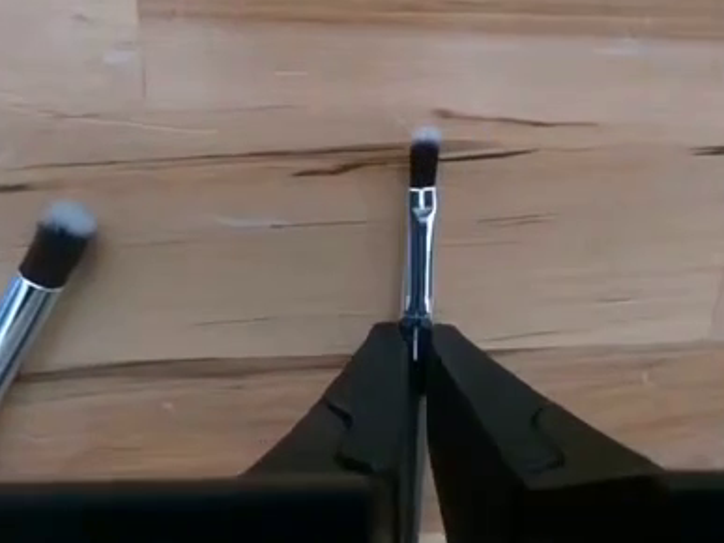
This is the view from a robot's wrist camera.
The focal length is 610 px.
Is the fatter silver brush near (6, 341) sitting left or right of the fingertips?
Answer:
left
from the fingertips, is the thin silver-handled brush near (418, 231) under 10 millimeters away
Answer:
no
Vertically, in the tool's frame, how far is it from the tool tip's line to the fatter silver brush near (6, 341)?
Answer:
7 millimeters up
